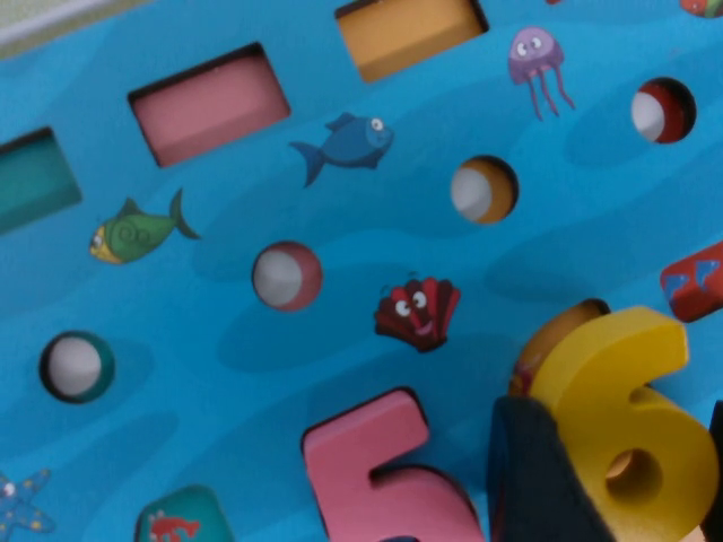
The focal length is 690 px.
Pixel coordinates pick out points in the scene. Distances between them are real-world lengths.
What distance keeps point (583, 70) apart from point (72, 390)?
102mm

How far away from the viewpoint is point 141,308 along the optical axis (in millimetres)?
114

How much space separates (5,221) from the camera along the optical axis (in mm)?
115

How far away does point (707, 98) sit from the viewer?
12.3 centimetres

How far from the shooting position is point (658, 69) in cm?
12.2

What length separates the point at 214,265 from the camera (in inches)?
4.53

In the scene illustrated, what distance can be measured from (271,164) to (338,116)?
0.014 meters

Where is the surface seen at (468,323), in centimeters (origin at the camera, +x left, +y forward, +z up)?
(-1.8, 12.0, -0.8)

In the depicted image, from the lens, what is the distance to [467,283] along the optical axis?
120 mm

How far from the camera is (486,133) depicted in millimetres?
119

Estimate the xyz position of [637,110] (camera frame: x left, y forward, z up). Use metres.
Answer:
(-0.049, 0.124, 0.030)

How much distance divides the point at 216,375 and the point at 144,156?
0.038m

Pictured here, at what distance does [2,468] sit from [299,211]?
64mm

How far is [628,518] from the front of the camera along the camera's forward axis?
0.111 meters

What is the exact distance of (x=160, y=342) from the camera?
11.5 cm

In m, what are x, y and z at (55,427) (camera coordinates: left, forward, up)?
(0.050, 0.113, -0.025)

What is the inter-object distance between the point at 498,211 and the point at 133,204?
6.2 centimetres

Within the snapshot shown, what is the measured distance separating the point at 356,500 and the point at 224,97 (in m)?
0.070
